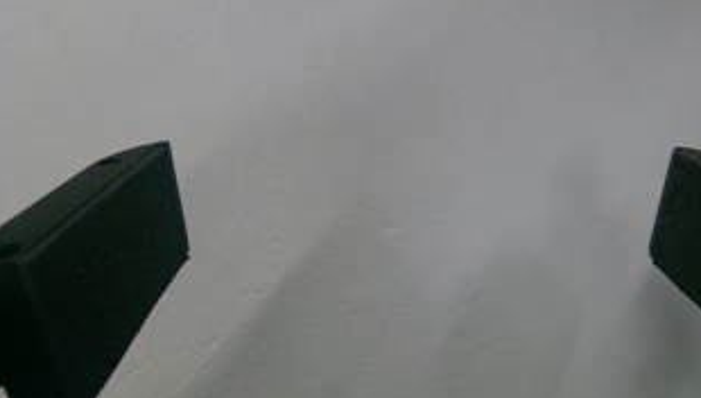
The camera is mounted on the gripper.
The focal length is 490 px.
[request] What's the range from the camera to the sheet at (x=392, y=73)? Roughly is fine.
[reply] About 0.15 meters.
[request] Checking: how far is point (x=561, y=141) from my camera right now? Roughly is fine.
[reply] About 0.13 meters.
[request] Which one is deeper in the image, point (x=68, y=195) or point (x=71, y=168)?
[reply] Point (x=71, y=168).
